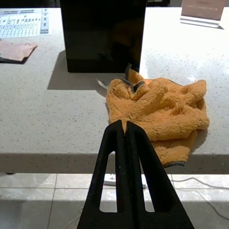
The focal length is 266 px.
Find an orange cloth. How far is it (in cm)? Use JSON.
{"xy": [162, 111], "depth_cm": 37.6}
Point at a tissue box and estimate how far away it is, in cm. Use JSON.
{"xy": [103, 31], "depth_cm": 44.0}
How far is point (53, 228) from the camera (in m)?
1.272
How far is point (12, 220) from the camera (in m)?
1.310
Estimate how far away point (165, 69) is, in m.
0.498
